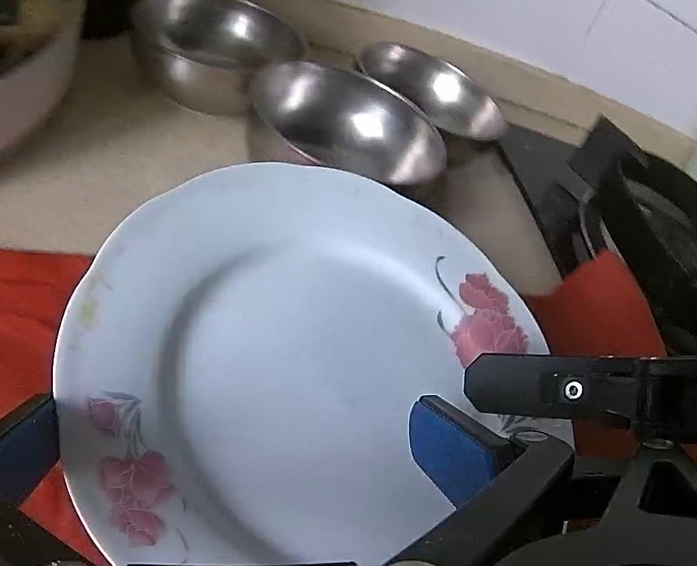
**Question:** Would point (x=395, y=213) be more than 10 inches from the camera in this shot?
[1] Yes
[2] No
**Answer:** [2] No

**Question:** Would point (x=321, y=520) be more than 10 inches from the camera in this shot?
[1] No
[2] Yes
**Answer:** [1] No

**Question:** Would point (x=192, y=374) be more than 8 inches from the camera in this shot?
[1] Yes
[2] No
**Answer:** [2] No

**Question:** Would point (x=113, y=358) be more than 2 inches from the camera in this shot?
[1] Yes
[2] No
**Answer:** [1] Yes

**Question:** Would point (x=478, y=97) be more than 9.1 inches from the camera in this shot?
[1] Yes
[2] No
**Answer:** [1] Yes

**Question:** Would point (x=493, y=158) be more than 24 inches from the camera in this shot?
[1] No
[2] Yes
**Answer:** [1] No

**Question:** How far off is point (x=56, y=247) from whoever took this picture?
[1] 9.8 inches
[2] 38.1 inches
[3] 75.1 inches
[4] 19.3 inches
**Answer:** [1] 9.8 inches

